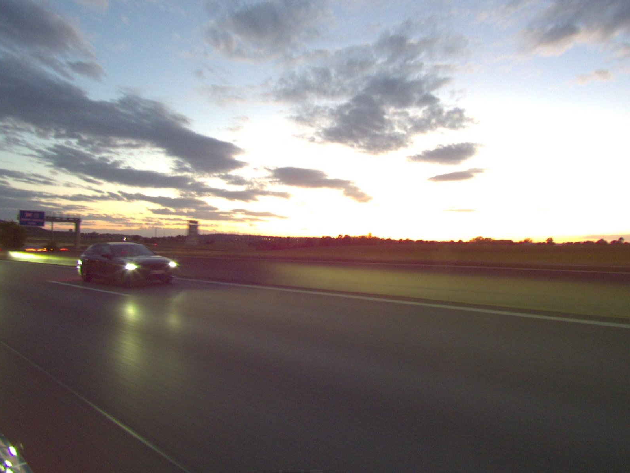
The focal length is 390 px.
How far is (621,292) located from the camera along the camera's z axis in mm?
7503

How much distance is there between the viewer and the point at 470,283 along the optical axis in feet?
30.1

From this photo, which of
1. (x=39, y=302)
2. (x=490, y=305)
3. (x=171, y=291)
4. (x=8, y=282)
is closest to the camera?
(x=490, y=305)

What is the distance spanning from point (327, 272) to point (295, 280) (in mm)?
1210

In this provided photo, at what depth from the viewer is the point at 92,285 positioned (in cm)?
1356

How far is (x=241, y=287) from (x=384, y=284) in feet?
15.1

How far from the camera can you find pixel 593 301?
25.3 ft

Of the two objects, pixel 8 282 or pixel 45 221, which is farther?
pixel 45 221

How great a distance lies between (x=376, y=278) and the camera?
35.3 feet

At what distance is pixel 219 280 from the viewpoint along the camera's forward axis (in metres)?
14.7

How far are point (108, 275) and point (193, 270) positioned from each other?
330 centimetres

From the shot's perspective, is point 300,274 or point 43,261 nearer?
point 300,274

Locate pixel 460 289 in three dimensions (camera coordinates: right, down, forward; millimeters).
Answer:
(3376, 1193, 9330)

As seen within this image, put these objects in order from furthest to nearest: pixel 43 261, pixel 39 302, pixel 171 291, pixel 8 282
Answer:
pixel 43 261
pixel 8 282
pixel 171 291
pixel 39 302

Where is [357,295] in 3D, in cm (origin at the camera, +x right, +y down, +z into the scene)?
(112, 152, 1056)

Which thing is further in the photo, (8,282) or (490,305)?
(8,282)

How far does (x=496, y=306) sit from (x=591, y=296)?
1.66 metres

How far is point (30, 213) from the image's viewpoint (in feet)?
242

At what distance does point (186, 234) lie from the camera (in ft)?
169

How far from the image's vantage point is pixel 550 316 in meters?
7.45

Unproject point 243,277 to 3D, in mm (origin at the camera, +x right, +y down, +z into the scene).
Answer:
(-2607, 1428, 14128)

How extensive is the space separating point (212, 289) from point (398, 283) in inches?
225

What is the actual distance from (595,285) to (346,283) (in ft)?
18.7
